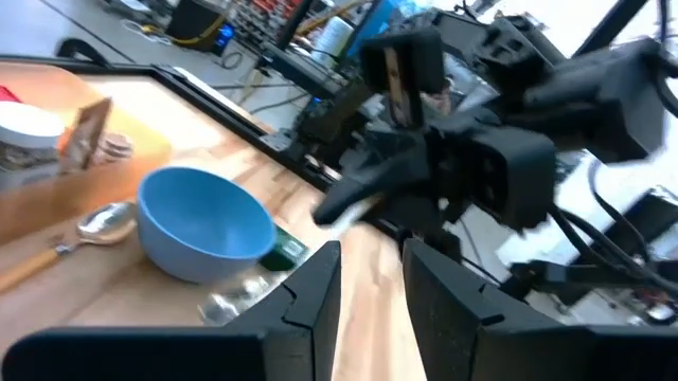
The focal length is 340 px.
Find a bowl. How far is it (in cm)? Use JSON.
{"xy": [208, 233], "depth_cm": 41.3}
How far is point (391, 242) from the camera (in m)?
0.762
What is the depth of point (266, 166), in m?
0.710
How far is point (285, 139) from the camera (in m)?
0.849
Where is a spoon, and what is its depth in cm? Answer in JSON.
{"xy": [104, 228], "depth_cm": 33.6}
